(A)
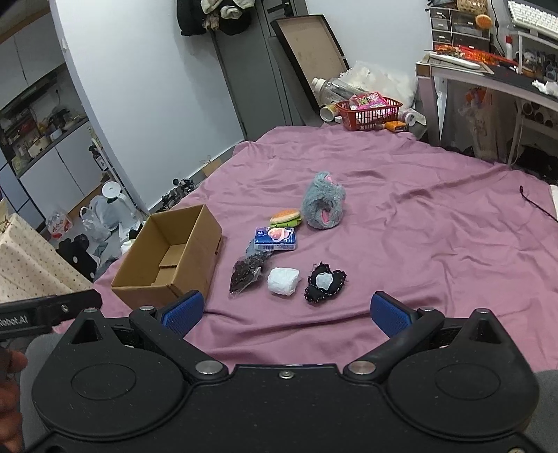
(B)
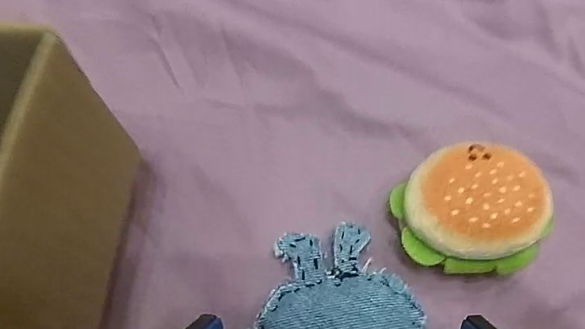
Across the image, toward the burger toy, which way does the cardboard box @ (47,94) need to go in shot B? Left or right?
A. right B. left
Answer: A.
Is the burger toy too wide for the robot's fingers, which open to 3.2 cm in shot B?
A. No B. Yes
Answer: B.
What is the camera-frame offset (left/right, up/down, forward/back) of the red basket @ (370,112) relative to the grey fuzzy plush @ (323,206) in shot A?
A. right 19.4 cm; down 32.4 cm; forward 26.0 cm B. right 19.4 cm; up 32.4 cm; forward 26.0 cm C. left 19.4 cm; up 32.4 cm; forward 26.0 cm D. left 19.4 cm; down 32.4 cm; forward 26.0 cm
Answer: B.
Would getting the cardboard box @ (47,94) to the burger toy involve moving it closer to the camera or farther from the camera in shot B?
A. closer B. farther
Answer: B.
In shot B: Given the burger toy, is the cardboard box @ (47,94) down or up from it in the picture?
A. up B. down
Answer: A.
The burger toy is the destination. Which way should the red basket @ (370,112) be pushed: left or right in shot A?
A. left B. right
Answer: A.
